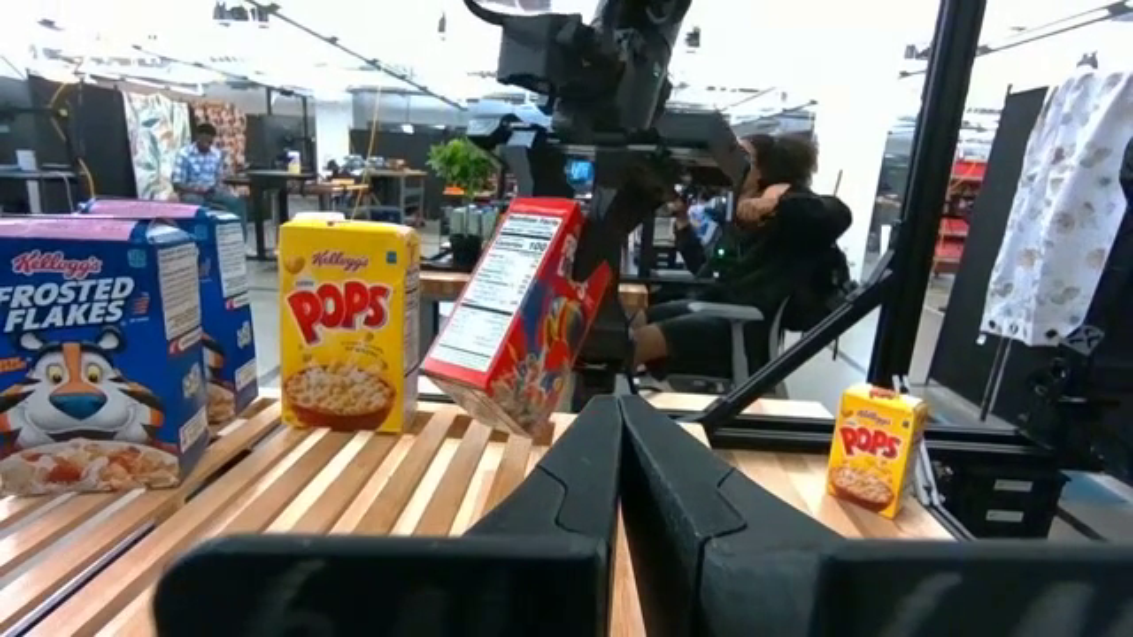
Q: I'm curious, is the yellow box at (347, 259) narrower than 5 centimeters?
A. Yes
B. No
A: B
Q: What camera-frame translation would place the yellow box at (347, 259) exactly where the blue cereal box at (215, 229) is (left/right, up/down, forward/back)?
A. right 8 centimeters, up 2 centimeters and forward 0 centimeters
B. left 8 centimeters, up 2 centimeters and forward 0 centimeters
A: B
